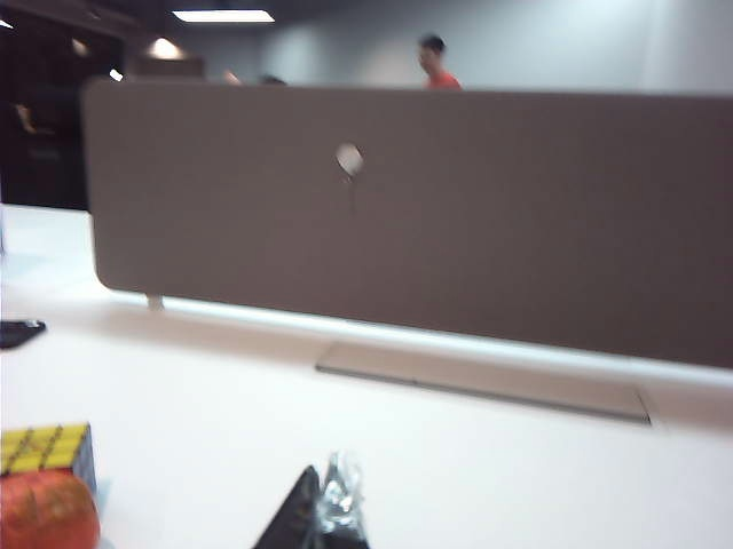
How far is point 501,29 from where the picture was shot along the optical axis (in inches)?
146.83

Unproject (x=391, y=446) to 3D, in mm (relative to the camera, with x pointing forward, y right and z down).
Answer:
(476, 16, 159)

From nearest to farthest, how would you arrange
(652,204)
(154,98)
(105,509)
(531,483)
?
(105,509)
(531,483)
(652,204)
(154,98)

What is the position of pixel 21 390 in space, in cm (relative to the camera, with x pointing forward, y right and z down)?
(54.9, -37.0, 12.4)

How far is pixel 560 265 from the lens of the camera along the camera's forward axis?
64.0cm

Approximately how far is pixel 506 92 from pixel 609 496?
0.43m

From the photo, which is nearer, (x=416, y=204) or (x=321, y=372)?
(x=321, y=372)

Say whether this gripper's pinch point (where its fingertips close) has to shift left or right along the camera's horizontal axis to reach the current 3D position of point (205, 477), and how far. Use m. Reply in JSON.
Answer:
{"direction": "left", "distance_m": 0.127}

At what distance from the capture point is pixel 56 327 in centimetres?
72.1

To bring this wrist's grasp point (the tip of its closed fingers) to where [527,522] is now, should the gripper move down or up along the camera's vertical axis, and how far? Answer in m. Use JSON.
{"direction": "down", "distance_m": 0.148}

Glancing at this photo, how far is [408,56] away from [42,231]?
127.74 inches

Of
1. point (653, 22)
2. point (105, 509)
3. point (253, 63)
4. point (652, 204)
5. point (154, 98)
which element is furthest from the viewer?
point (253, 63)

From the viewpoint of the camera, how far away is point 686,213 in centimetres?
59.1

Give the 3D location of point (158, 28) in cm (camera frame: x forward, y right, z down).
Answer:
(457.1, -187.3, -214.1)

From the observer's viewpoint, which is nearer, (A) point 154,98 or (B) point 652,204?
(B) point 652,204

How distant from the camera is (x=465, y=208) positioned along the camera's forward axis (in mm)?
652

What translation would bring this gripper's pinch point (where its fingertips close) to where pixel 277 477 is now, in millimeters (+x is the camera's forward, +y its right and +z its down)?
(332, -69, 131)

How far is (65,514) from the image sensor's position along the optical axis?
0.966 ft

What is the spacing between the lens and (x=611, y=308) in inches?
25.12

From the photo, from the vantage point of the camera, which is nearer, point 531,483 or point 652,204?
point 531,483

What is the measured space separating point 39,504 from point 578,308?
0.57m

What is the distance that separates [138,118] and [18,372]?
36.8cm

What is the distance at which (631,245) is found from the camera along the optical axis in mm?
614

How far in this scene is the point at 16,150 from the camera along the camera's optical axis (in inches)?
81.59

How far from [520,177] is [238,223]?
15.22 inches

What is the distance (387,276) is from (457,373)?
15.9cm

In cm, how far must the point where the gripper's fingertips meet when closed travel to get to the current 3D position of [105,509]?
36.8
